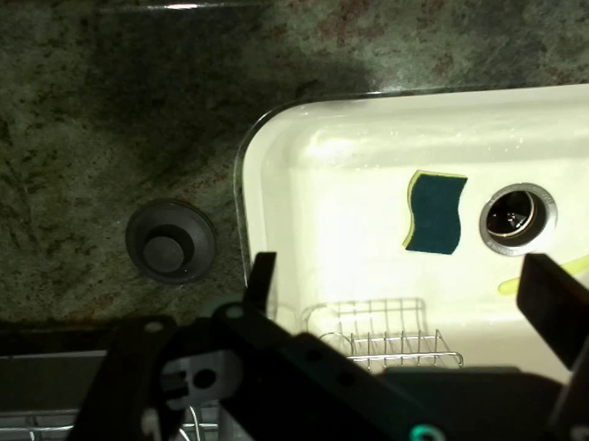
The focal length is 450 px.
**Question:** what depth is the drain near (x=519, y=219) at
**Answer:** approximately 655 millimeters

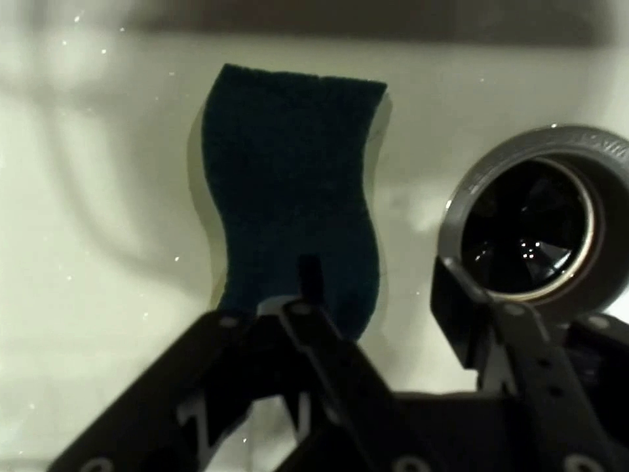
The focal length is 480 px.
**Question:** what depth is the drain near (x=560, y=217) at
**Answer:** approximately 245 millimeters

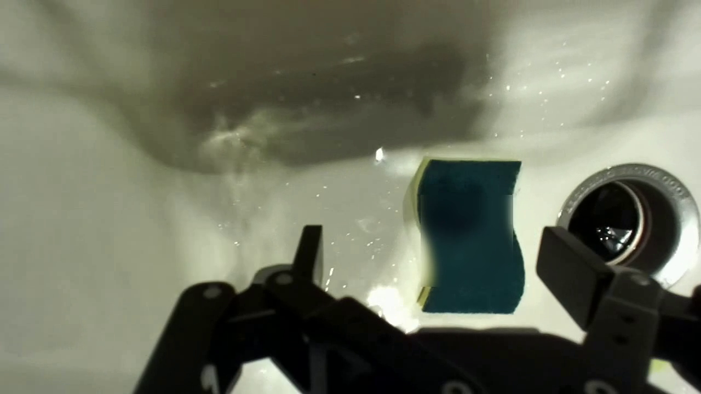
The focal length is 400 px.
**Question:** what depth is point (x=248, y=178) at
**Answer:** approximately 301 millimeters

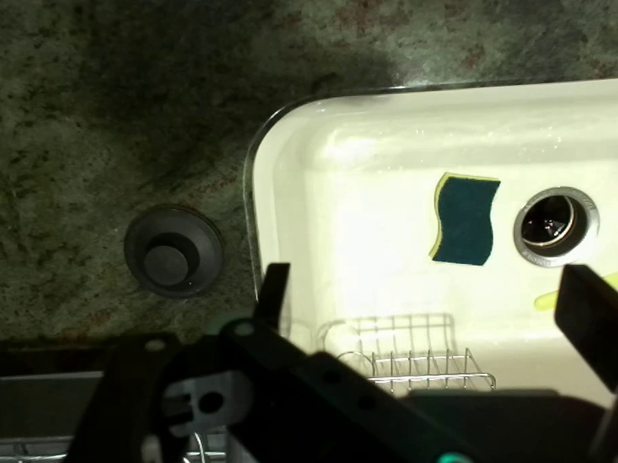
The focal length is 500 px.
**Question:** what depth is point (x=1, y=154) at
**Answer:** approximately 411 millimeters

